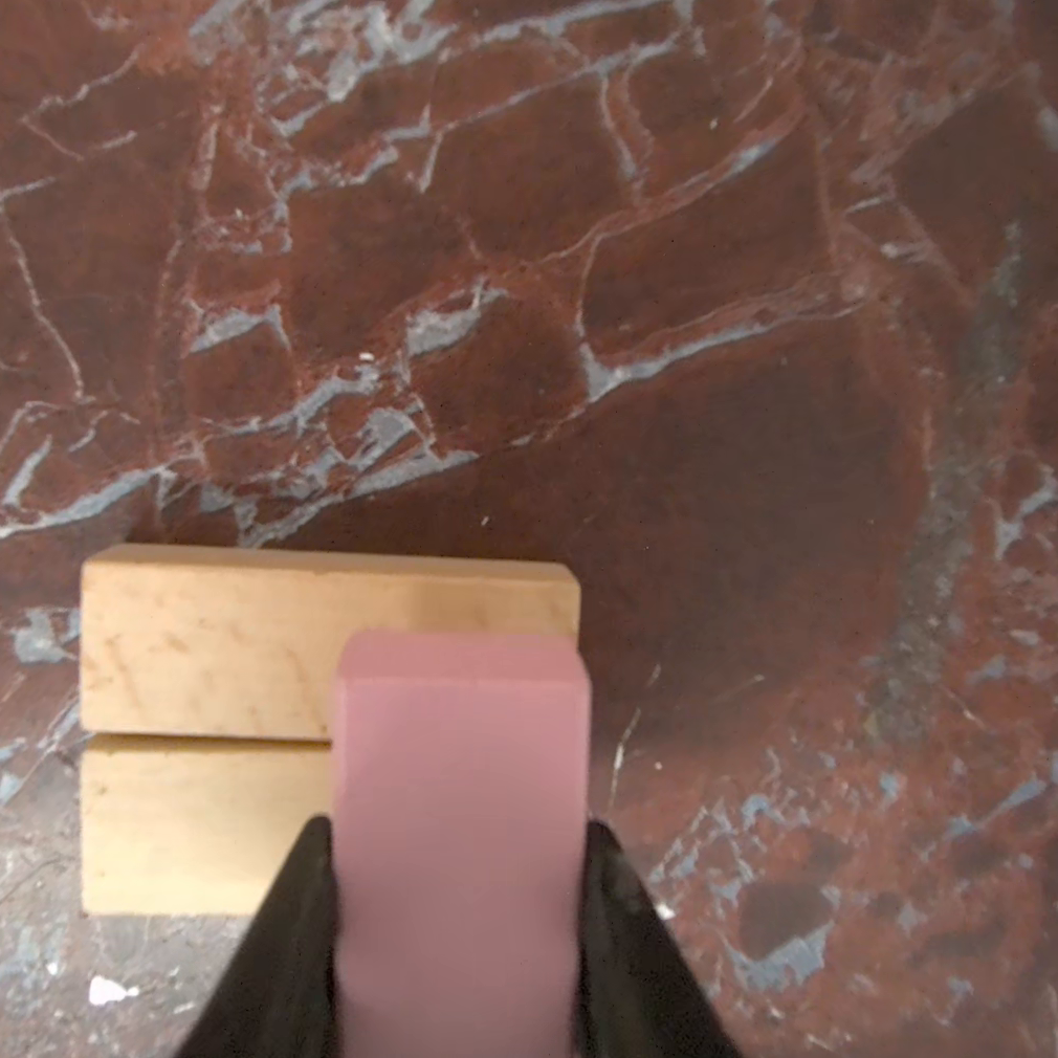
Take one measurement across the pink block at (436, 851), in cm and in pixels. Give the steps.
Real size ≈ 2.9 cm
Edges: (333, 851), (582, 851)
Size in pixels = 582 - 333 = 249 px
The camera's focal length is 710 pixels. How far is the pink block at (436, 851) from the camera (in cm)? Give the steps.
Distance = focal length × real size / size in pixels = 710 × 2.9 / 249 = 8.3 cm
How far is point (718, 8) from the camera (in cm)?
11.8
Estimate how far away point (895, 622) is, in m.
0.126
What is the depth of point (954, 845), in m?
0.129
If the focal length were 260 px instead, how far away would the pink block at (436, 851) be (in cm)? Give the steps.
Distance = focal length × real size / size in pixels = 260 × 2.9 / 249 = 3.0 cm
